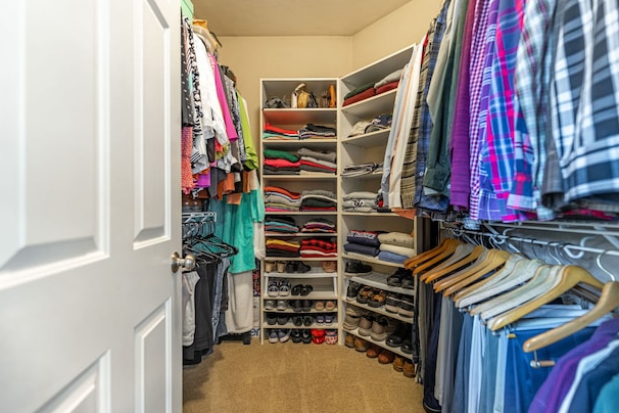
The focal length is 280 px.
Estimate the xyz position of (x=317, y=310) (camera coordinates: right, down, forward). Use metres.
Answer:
(0.06, 0.79, 2.16)

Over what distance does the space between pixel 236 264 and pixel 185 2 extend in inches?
59.2

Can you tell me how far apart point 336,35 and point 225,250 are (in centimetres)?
197

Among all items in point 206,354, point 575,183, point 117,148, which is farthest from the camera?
point 206,354

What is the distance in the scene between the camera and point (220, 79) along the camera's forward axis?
4.95 feet

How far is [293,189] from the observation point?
2.43m

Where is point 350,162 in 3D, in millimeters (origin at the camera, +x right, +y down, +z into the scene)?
(321, -341, 2190)

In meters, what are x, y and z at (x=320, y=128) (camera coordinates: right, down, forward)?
(0.08, -0.60, 2.20)

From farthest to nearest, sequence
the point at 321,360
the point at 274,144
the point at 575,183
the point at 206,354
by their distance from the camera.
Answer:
the point at 274,144, the point at 321,360, the point at 206,354, the point at 575,183

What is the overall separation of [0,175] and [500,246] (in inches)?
55.7

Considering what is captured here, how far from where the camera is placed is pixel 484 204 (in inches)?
26.9

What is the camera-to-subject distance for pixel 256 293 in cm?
222

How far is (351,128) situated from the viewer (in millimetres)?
2177

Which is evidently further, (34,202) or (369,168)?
(369,168)

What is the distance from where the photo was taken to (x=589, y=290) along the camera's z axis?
710 mm

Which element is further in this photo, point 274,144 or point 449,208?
point 274,144

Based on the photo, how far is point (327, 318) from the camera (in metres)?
2.16

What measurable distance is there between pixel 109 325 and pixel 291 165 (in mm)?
1743

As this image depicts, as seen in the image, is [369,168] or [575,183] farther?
[369,168]

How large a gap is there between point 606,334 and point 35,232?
0.94m

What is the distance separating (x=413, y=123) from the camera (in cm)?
113

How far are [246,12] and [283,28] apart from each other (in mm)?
310

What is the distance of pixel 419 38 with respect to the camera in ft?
6.37
